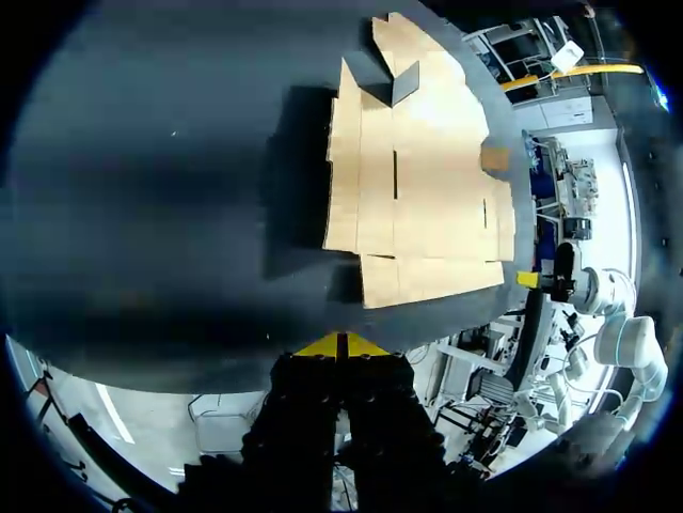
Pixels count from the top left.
Give me the depth of point [402, 152].
A. 0.084 metres
B. 0.401 metres
C. 0.183 metres
D. 0.038 metres
C. 0.183 metres
Who's farther from the camera here, the flat box at [422, 182] or point [483, 195]?
A. point [483, 195]
B. the flat box at [422, 182]
A. point [483, 195]
Determine the additional camera distance of point [446, 175] over point [361, 84].
A. 0.150 metres
B. 0.039 metres
C. 0.096 metres
D. 0.061 metres
D. 0.061 metres
Could you estimate how far point [374, 226] is from the camera?
A. 0.429 metres
B. 0.102 metres
C. 0.165 metres
D. 0.266 metres
C. 0.165 metres
